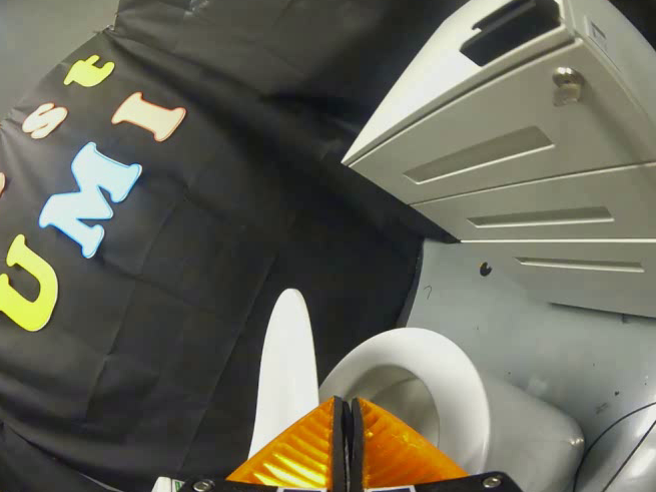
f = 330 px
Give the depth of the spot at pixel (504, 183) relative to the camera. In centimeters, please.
28.6 cm
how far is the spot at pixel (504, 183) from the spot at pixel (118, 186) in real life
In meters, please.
1.033 m
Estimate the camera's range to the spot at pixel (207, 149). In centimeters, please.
98.3 cm
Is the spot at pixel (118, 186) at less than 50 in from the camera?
yes
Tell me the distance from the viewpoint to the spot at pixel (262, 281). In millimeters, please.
958 mm
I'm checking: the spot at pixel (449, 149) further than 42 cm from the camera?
no
